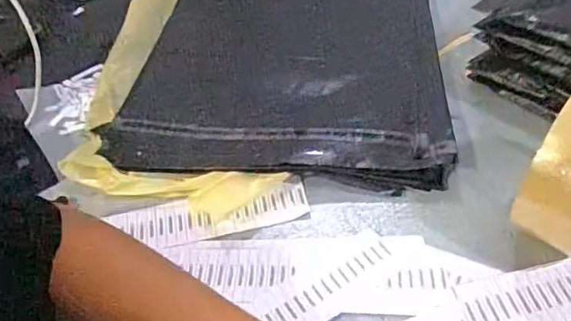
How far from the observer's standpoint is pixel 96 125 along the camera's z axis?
552 millimetres

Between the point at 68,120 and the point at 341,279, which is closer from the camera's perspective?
the point at 341,279

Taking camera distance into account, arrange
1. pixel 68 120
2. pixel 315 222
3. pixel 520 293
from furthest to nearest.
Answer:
pixel 68 120
pixel 315 222
pixel 520 293

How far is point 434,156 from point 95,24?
18.79 inches

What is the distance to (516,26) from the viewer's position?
442 mm

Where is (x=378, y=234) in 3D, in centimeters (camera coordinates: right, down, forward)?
(7.3, 5.7, 42.8)

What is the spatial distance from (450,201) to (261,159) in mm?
162

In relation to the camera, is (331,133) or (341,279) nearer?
(341,279)

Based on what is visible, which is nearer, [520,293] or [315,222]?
[520,293]

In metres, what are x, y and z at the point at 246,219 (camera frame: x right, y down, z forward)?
(-0.032, 0.048, 0.454)

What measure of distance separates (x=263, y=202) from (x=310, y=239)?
5.2 cm

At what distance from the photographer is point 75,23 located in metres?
0.699

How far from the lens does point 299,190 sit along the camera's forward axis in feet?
1.530

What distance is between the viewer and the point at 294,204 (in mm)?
461

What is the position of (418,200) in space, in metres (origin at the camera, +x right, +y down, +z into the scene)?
(0.110, 0.033, 0.448)

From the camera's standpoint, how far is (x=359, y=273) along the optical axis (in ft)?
1.350

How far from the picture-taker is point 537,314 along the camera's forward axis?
14.89 inches

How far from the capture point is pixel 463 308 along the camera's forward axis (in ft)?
1.264

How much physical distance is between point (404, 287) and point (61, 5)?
59.1cm

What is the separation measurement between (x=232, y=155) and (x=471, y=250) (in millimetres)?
214

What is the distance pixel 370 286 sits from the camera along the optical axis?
15.94 inches

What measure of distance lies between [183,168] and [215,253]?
9.2cm

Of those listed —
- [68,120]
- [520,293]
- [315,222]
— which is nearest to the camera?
[520,293]
